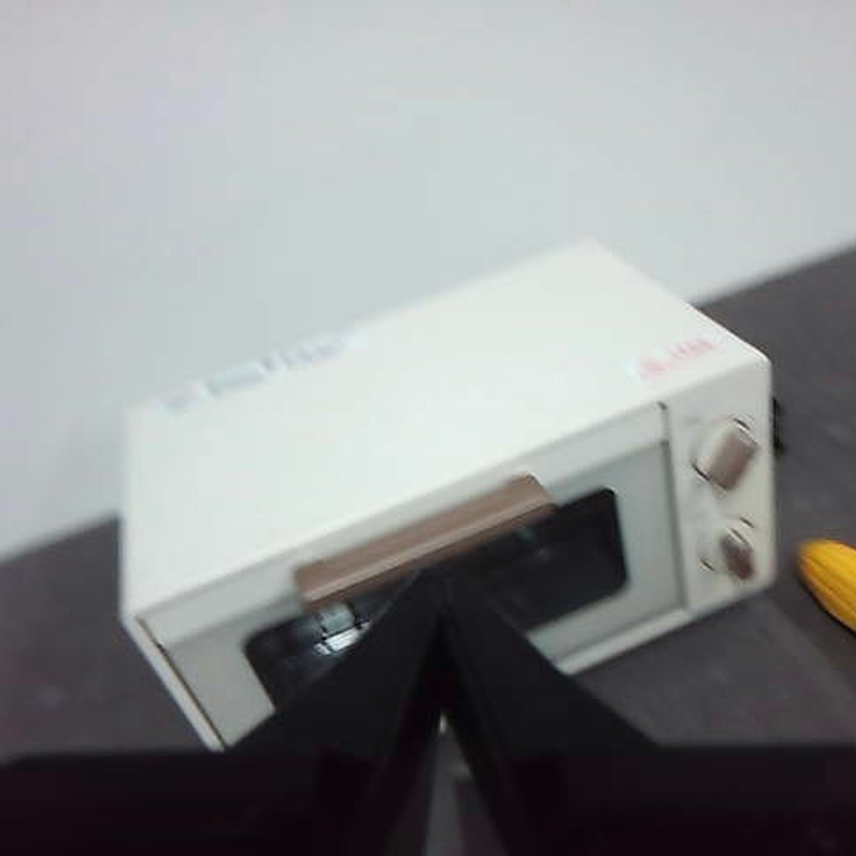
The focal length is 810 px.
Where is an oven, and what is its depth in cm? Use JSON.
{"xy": [391, 411], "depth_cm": 47.7}
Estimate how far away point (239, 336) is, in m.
0.774
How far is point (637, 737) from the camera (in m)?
0.082
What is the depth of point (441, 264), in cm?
79.1
